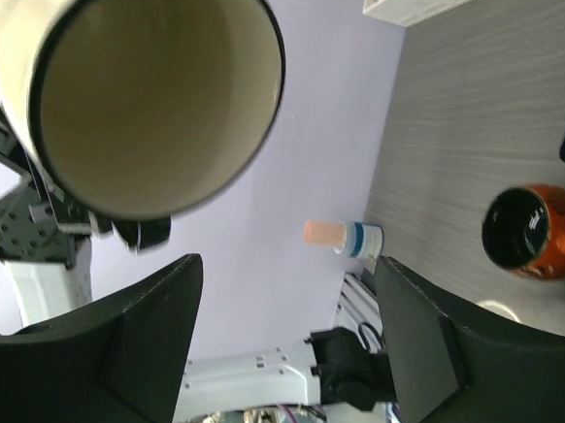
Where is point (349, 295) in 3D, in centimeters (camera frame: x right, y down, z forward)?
(13.6, 16.9, 75.7)

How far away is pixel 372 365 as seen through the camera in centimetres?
45.7

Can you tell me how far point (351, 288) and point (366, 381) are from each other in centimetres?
31.8

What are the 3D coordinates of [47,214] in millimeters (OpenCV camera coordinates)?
(-181, 3, 295)

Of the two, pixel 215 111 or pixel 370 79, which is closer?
pixel 215 111

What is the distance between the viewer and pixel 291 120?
2.324 ft

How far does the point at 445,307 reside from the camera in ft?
0.293

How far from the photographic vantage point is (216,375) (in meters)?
0.438

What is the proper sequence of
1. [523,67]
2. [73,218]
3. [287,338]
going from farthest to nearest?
[287,338] > [523,67] > [73,218]

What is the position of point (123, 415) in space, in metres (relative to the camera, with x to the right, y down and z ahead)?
(-0.035, 0.045, 0.083)

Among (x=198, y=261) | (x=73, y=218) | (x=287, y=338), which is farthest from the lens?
(x=287, y=338)

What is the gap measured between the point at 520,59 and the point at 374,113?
334 millimetres

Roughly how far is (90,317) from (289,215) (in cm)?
66.4

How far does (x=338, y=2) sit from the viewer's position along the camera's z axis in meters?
0.679

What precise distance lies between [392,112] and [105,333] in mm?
695

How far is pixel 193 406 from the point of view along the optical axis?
43.0 cm

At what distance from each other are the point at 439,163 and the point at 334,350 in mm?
292

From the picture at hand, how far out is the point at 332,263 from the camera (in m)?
0.778

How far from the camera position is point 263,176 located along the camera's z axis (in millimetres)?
722

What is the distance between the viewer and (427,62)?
23.58 inches

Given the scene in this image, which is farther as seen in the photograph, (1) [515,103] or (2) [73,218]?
(1) [515,103]

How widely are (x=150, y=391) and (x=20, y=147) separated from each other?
270 millimetres

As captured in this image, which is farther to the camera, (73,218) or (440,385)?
(73,218)
